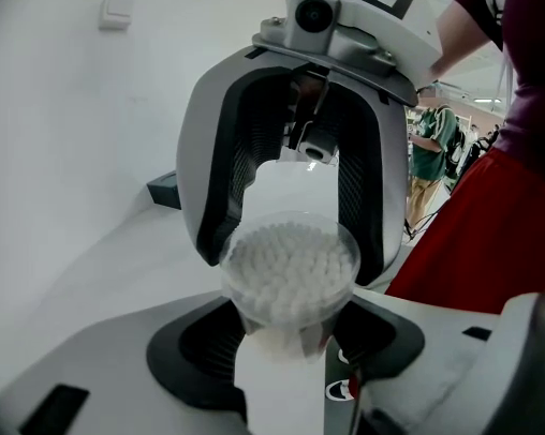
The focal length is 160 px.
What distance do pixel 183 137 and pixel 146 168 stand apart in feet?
1.652

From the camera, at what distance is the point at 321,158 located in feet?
0.445

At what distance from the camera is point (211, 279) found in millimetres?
235

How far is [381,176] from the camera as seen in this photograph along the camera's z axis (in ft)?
0.212

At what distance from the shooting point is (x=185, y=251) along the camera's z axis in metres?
0.287

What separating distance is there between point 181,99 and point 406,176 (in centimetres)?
67.0

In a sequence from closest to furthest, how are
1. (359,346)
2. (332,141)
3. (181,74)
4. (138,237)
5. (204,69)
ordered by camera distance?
(359,346) < (332,141) < (138,237) < (181,74) < (204,69)

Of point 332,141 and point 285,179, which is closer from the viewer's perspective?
point 332,141

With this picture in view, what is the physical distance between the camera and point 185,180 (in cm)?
6.3

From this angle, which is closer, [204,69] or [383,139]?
[383,139]

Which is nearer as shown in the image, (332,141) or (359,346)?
(359,346)

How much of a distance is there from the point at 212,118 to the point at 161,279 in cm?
27.5

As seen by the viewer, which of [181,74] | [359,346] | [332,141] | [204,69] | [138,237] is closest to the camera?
[359,346]

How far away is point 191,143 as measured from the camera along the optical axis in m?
0.064

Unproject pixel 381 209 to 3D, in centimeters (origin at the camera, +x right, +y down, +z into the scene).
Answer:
(4.9, -0.3, 6.3)

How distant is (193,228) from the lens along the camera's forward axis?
63mm

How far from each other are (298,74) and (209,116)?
0.061 metres

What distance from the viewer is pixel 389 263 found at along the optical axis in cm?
6.3

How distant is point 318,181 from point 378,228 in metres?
0.473

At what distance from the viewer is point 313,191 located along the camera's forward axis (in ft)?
1.498

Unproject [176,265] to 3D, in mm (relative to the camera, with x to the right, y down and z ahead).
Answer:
(-168, 84, 260)

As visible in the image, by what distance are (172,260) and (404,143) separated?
0.346m

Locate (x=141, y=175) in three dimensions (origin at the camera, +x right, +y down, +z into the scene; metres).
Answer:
(-0.393, -0.120, 0.408)
